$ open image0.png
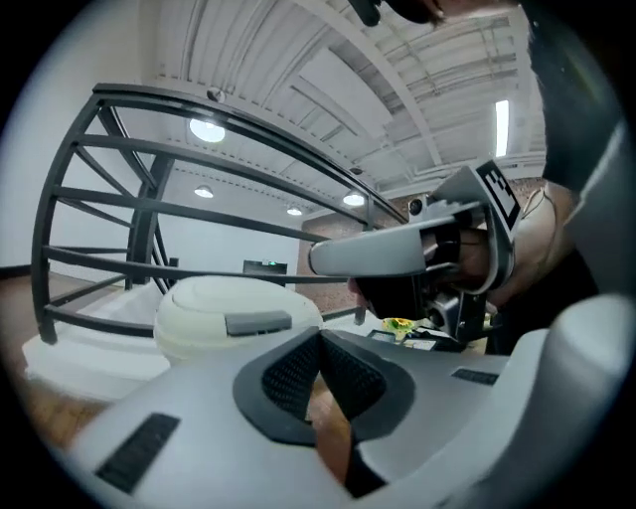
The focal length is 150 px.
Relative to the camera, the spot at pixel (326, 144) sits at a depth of 3.04 m.
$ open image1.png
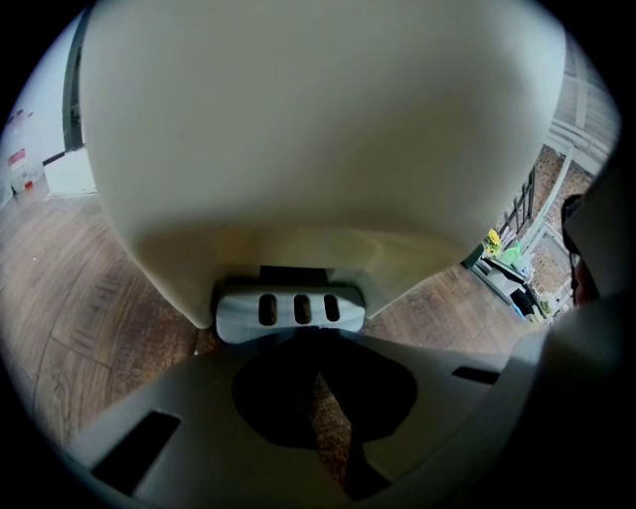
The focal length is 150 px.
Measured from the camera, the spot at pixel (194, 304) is 0.08 m away.
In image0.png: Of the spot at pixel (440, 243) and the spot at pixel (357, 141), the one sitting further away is the spot at pixel (357, 141).
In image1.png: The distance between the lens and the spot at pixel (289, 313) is 0.11 m.
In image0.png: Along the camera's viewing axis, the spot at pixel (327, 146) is 3.08 m out.
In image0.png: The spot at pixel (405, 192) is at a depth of 3.81 m.
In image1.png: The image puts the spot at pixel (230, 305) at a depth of 0.10 m.
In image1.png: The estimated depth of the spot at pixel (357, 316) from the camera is 0.11 m.
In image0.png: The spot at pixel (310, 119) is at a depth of 2.38 m.
